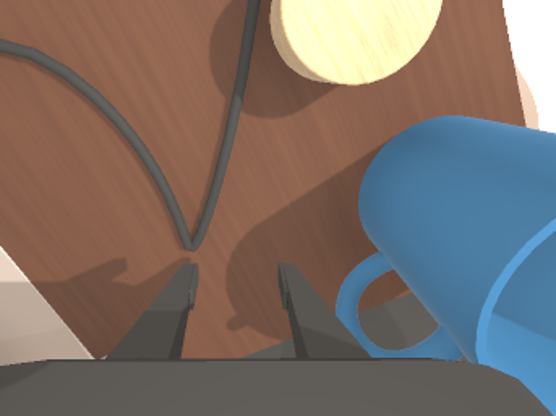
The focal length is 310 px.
[request] Please tell me the depth of the mug seen at <485, 224> as seen from the camera. Answer in inches. Digits only.
[reply] 3.9
[request] Please tell me the depth of the spot at pixel <446, 80> as seen from the camera. Answer in inches. Digits only.
[reply] 6.1
[request] Please tell me the depth of the spot at pixel <516, 73> as seen from the camera. Answer in inches. Digits only.
[reply] 6.3
[request] Please tell me the depth of the spot at pixel <444, 75> as seen from the camera. Answer in inches. Digits only.
[reply] 6.1
[request] Please tell me the depth of the spot at pixel <104, 251> as seen from the camera. Answer in inches. Digits only.
[reply] 6.6
[request] Please tell me the depth of the spot at pixel <406, 214> as seen from the camera. Answer in inches. Digits only.
[reply] 5.2
